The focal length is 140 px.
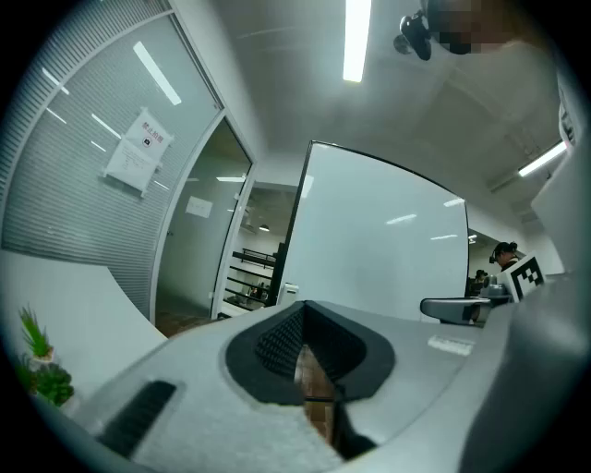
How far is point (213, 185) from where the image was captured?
131.8cm

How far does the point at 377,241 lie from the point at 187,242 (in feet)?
5.11

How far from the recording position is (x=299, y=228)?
22.71 inches

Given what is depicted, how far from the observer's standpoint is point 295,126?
5.853ft

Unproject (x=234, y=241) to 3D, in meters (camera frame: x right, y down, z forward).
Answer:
(-0.845, 0.085, 1.758)

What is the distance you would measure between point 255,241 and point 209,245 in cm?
150.9

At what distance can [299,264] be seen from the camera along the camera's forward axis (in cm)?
55.6

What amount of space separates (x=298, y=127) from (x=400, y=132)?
1.53 metres

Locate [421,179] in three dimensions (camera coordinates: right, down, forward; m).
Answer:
(0.714, -0.321, 0.613)

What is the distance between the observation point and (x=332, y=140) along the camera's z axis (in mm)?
1895

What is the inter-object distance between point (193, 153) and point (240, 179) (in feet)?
2.71

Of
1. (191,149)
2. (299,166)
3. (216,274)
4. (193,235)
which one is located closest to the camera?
(191,149)

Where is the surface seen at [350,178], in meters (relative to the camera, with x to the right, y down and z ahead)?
(0.251, -0.268, 0.610)

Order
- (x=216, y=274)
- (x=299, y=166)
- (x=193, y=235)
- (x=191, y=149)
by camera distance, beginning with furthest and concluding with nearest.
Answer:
(x=299, y=166), (x=216, y=274), (x=193, y=235), (x=191, y=149)

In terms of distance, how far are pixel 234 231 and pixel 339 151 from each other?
155.3 centimetres

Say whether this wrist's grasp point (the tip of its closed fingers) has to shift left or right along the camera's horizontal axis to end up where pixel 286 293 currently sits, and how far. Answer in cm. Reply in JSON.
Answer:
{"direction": "left", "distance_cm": 4.6}

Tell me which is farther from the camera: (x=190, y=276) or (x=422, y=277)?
(x=190, y=276)

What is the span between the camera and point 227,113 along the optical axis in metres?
1.05

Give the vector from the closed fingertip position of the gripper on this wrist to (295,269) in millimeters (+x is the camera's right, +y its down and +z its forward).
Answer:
(-14, 85, 442)

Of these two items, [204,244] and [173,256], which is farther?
[204,244]

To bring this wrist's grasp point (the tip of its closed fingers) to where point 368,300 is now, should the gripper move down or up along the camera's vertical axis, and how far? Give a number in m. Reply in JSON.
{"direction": "down", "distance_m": 0.230}

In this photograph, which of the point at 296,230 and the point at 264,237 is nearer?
the point at 296,230

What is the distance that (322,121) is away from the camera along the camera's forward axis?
1.67 metres

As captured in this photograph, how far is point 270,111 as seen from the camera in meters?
1.61

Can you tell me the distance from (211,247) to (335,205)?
151.0 cm

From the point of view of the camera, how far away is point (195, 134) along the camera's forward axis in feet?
2.78

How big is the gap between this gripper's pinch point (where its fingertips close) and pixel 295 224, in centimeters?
47.9
